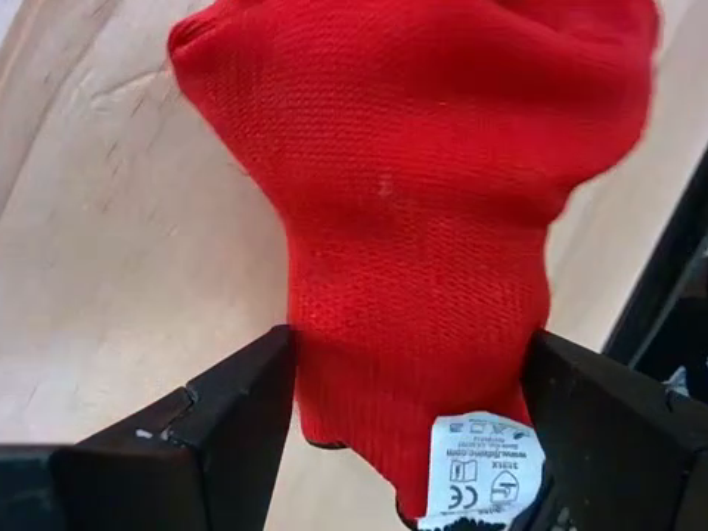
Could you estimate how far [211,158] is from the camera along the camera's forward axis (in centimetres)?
12.1

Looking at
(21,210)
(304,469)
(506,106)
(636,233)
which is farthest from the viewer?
(636,233)

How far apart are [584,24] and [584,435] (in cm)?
7.4

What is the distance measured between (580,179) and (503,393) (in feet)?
0.15

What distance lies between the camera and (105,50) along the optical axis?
4.16 inches

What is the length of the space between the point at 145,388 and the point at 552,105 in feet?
0.39

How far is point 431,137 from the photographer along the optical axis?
0.08 metres

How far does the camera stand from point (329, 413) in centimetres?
10.9

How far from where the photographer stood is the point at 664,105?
0.19 meters

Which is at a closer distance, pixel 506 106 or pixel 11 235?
pixel 506 106

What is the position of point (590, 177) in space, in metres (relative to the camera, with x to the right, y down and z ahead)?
(0.045, -0.017, 0.090)

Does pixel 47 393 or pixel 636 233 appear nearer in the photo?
pixel 47 393

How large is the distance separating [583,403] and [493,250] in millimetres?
30

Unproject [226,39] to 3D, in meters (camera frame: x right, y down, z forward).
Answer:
(-0.022, -0.038, 0.081)

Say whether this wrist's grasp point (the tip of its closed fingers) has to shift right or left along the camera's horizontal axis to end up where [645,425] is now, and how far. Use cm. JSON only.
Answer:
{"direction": "right", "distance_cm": 2.7}

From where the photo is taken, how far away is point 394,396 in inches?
3.95

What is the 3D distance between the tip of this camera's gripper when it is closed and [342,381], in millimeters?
16

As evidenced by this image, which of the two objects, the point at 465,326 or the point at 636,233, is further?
the point at 636,233

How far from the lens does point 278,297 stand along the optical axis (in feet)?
0.46

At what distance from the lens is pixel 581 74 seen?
0.08 m

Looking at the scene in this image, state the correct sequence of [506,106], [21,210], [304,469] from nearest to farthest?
[506,106]
[21,210]
[304,469]

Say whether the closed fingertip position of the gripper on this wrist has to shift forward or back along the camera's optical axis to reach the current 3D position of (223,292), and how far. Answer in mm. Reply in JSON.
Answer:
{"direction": "forward", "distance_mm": 22}

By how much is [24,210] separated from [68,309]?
2.5 cm

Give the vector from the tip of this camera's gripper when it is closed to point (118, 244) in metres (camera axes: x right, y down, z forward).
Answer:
(-0.069, -0.025, 0.008)

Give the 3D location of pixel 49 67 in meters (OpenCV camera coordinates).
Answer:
(-0.065, -0.042, 0.102)

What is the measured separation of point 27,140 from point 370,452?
0.10m

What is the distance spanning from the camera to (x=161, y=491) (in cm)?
4.9
